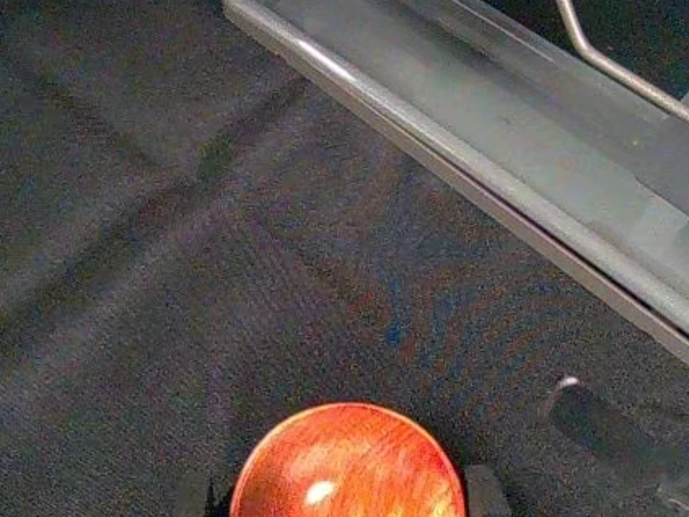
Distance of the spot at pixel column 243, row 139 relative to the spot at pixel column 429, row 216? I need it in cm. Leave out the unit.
7.7
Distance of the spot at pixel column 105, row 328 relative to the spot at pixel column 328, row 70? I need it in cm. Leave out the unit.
12.7
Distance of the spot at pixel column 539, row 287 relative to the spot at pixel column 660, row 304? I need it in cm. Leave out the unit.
3.7
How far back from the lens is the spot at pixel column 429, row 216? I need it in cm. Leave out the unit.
23.7
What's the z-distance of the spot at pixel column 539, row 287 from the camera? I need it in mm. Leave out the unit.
227
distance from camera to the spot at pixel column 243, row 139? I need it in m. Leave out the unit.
0.248
